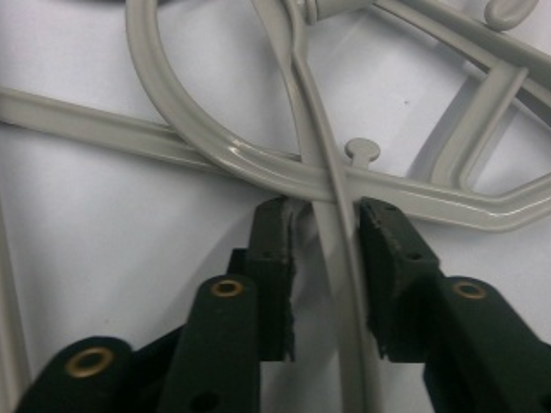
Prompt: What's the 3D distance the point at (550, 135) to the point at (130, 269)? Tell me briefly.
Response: Somewhere around 0.145 metres.

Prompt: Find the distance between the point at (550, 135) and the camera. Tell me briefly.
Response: I'd estimate 0.123 metres.

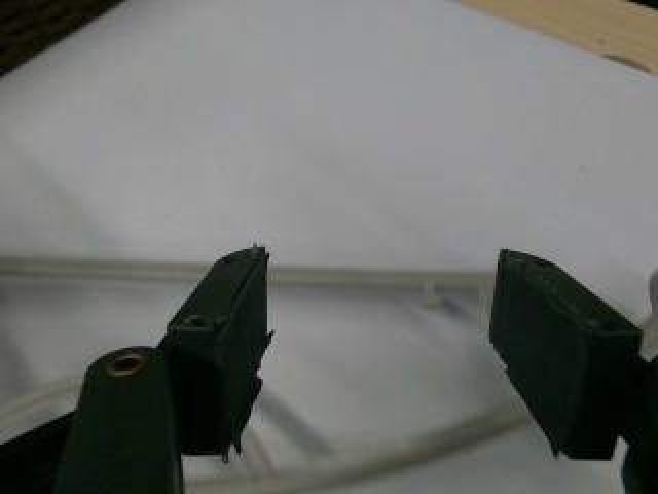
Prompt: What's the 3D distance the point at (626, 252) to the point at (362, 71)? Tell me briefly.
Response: Somewhere around 0.185 metres.

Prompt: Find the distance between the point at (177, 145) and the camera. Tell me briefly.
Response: I'd estimate 0.273 metres.

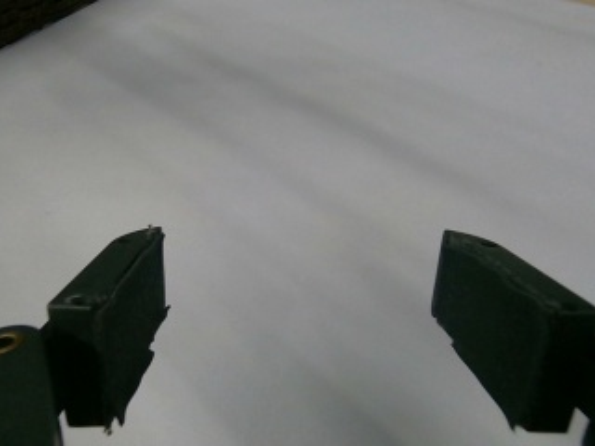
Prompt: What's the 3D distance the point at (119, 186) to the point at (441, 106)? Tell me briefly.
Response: Somewhere around 0.202 metres.

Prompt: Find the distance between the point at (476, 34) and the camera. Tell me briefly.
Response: I'd estimate 0.306 metres.

